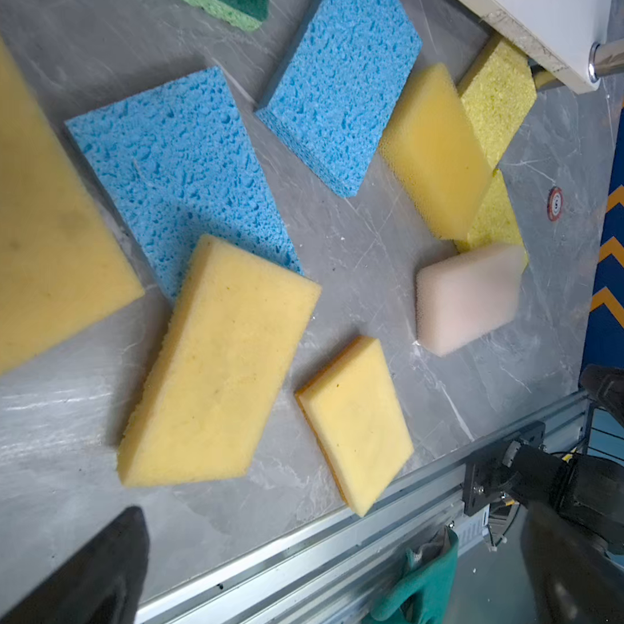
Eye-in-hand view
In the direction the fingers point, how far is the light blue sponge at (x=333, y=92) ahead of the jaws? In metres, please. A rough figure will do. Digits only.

0.20

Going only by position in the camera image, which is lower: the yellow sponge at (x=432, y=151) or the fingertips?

the fingertips

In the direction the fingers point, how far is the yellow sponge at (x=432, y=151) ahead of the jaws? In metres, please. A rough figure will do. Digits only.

0.24

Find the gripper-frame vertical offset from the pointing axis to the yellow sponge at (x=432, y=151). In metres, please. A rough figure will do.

0.06 up

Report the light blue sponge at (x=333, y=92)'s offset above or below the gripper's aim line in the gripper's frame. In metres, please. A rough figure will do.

0.09 up

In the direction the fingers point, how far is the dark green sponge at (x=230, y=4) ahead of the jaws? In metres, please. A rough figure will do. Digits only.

0.16

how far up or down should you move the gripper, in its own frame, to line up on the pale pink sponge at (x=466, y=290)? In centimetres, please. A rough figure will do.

5 down

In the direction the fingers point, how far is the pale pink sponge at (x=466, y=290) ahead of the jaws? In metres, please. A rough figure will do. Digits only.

0.24

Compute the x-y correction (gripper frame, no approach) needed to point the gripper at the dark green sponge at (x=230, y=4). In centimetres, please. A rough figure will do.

5 left; 13 up

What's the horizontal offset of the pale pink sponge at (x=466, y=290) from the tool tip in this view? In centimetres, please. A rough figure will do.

12 right

